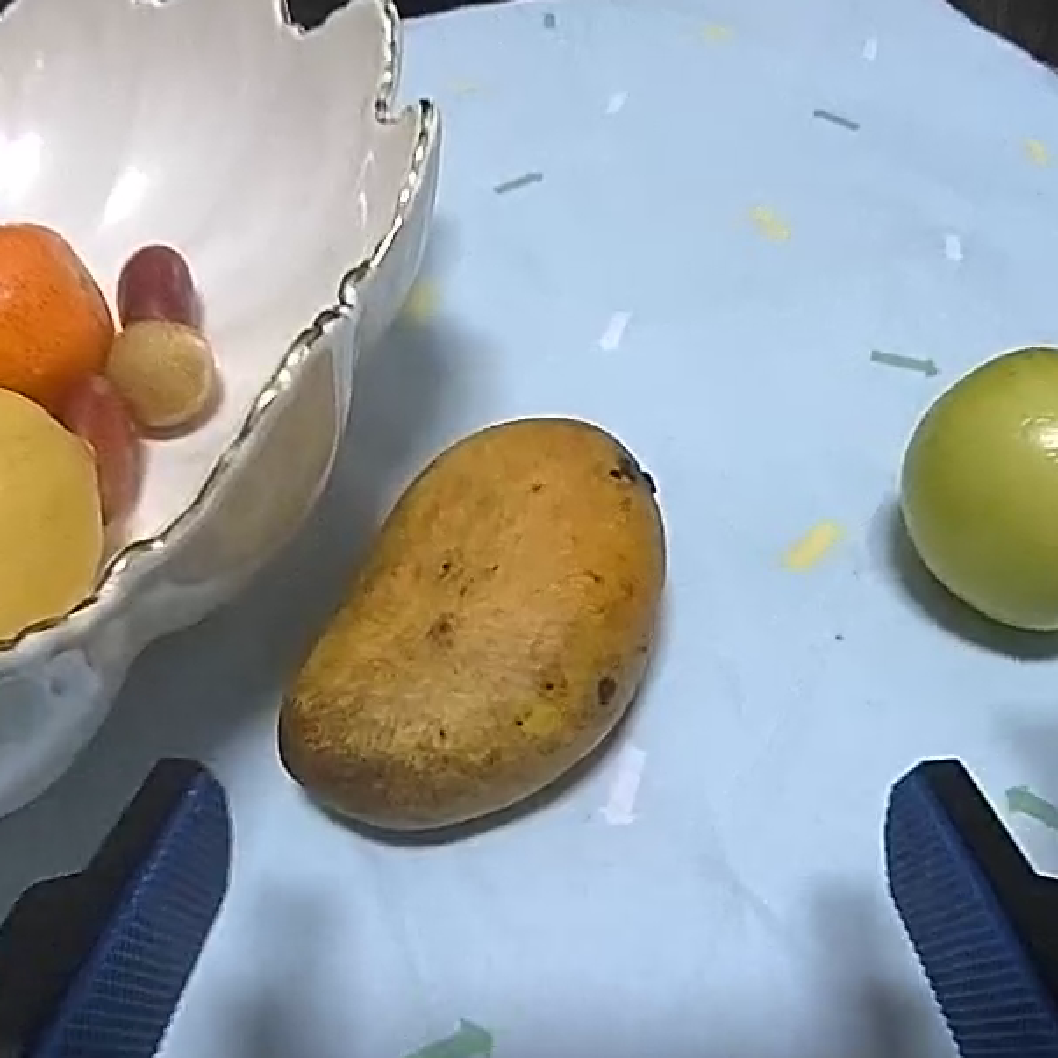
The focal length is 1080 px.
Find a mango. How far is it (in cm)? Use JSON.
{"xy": [483, 648], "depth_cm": 15.3}
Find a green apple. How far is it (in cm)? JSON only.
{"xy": [1029, 481], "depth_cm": 15.9}
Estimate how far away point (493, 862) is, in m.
0.160
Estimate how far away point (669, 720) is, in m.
0.176
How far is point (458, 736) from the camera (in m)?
0.148
